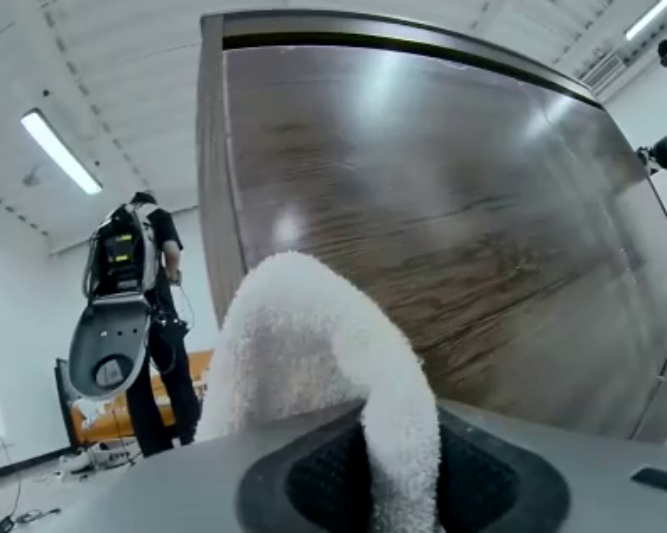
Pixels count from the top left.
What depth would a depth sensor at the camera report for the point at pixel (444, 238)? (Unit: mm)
154 millimeters from the camera.
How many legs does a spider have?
Eight legs
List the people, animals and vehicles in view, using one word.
Person
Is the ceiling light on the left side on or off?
The ceiling light on the left is on.
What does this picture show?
A gripper holds a fluffy white cloth near a large wood-grain panel, while a person wearing a backpack-like rig stands in a white room behind.
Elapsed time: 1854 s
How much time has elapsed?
1854 seconds
